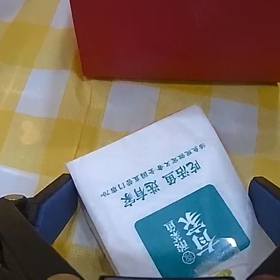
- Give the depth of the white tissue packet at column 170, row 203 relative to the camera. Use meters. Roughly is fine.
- about 0.14 m
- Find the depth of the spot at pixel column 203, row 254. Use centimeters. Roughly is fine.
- about 13 cm
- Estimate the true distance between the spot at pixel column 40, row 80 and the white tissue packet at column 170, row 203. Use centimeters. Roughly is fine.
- about 11 cm
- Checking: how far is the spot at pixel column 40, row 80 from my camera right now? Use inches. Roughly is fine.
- about 8 in
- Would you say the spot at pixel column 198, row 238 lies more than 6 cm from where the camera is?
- yes
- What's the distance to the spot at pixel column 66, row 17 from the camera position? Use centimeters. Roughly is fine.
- about 22 cm
